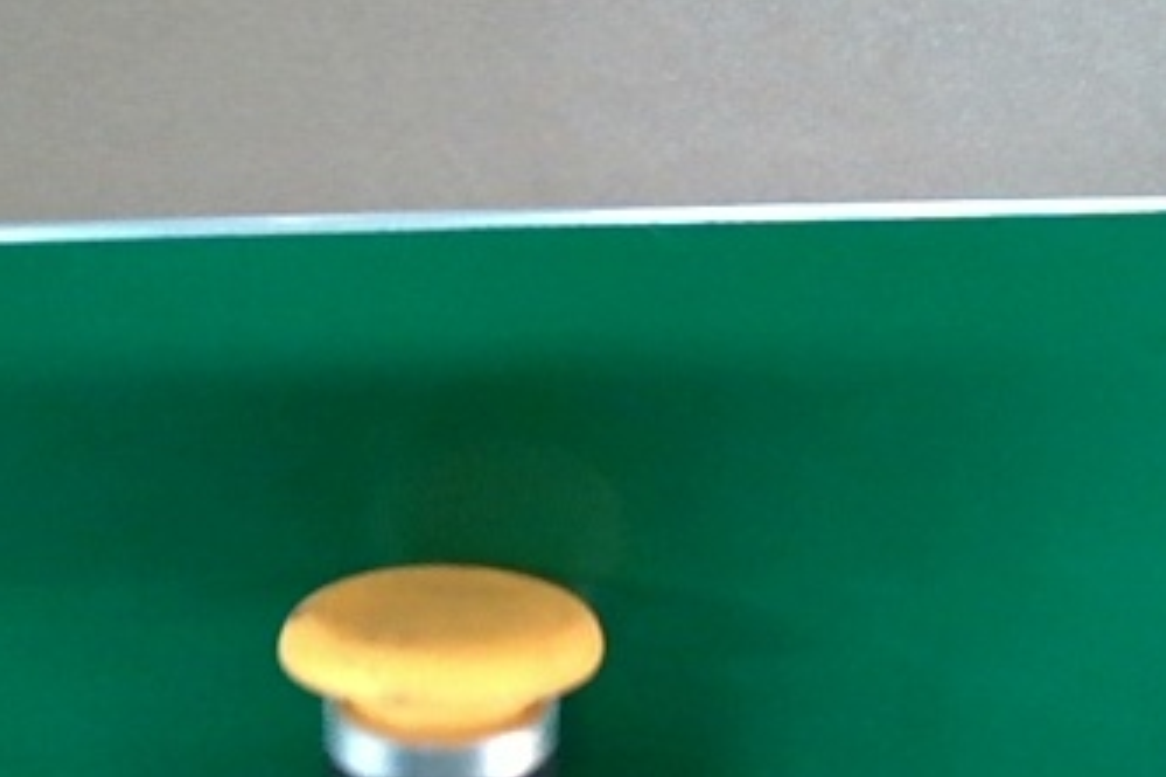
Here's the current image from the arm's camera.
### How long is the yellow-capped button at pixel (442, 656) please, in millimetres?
39

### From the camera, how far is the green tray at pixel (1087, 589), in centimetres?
17.8

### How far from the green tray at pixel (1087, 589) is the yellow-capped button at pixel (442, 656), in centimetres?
8.3

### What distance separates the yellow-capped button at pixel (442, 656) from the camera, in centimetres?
16.5

